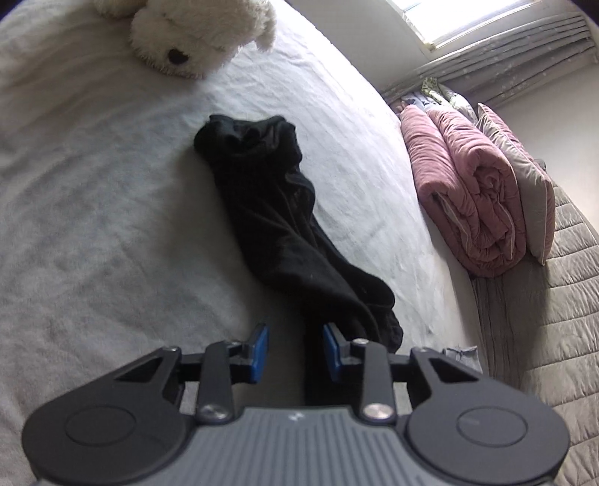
<question>which one closer to camera, the spot at column 115, row 363 or the plush dog located at column 198, row 33? Reply in plain English.</question>
<answer>Going with the spot at column 115, row 363.</answer>
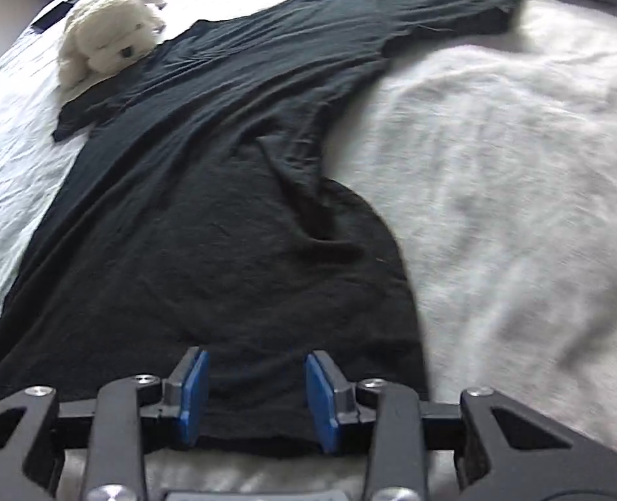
<question>which one closer to camera, the plush dog located at column 112, row 36 or the bed located at column 577, row 202? Reply in plain English.</question>
<answer>Going with the bed.</answer>
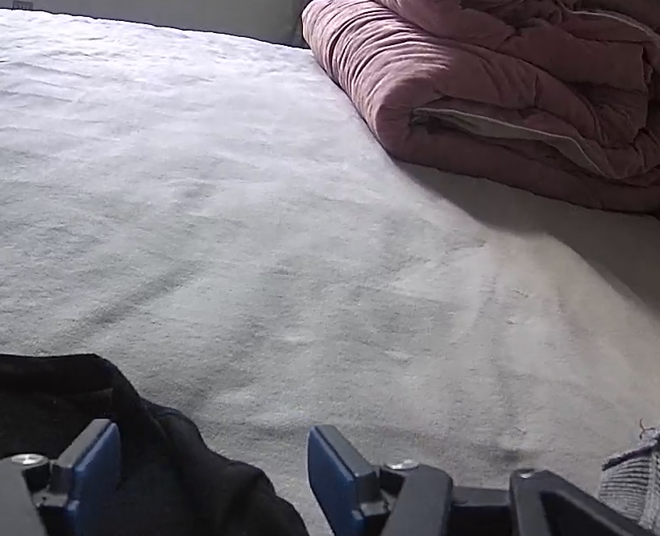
<question>which one closer to camera, the spot at column 401, row 373 or the spot at column 19, row 474? Reply in plain English.</question>
<answer>Going with the spot at column 19, row 474.</answer>
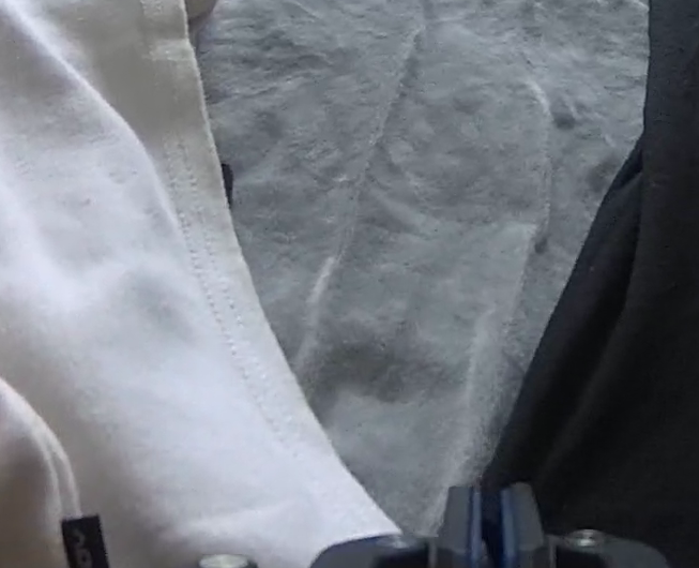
<question>which one closer to camera, the grey bed sheet located at column 414, row 75 or the spot at column 202, row 534? Reply in plain English.</question>
<answer>Going with the spot at column 202, row 534.</answer>
